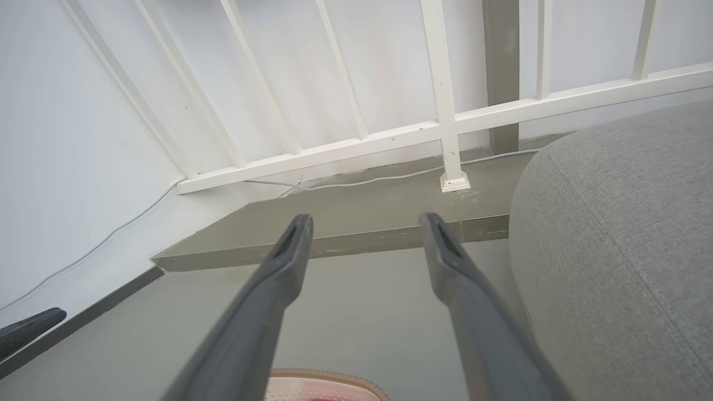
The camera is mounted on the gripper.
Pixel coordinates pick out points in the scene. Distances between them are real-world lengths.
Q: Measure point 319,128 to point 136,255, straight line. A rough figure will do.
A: 29 in
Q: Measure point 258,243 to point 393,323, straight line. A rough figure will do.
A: 18 in
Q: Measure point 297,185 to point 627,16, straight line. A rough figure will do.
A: 39 in
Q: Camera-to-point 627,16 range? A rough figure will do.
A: 22 in
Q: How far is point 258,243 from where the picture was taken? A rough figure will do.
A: 31 in
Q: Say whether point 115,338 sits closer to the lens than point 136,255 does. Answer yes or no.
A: yes
